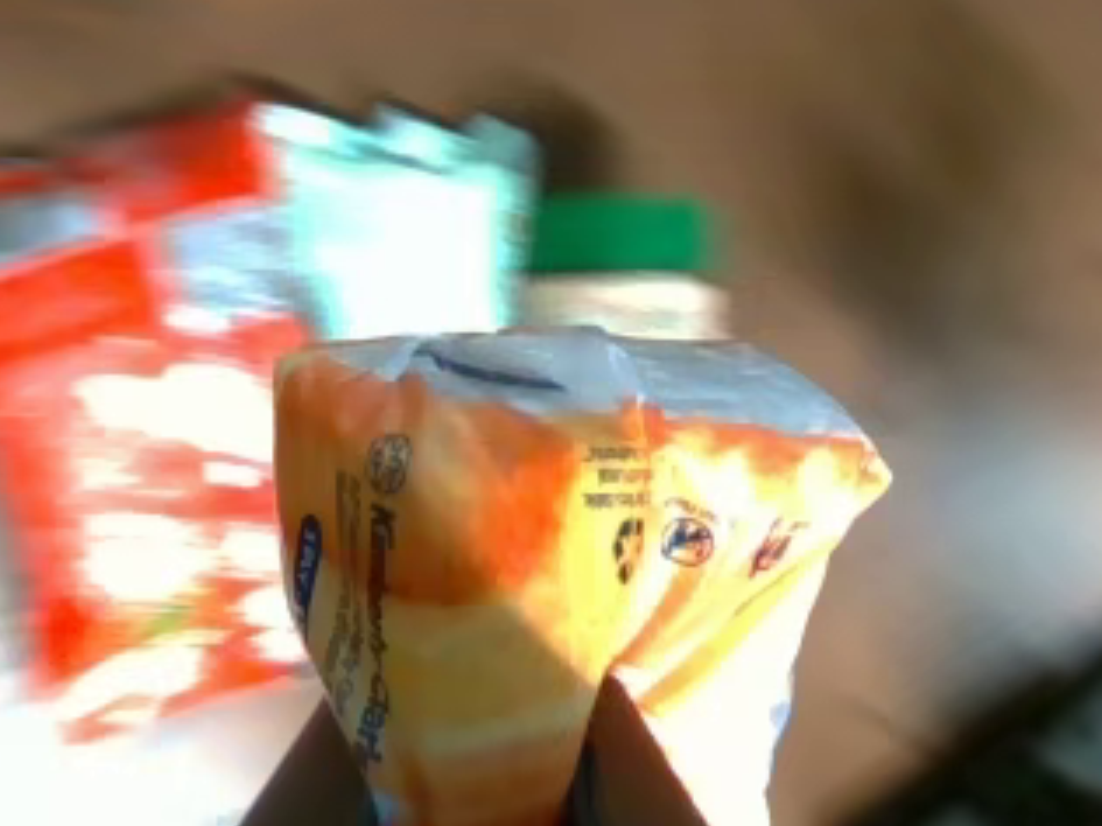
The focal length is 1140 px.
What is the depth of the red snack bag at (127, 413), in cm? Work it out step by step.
Real size ≈ 15.8 cm
Opposite edges: (48, 158), (216, 696)
Size in pixels = √((216 - 48)² + (696 - 158)²) = 564 px
Depth = focal length · real size / size in pixels = 1140 · 15.8 / 564 = 31.9 cm
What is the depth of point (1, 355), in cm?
28.7
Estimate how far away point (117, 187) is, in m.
0.300
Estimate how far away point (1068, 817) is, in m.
0.466
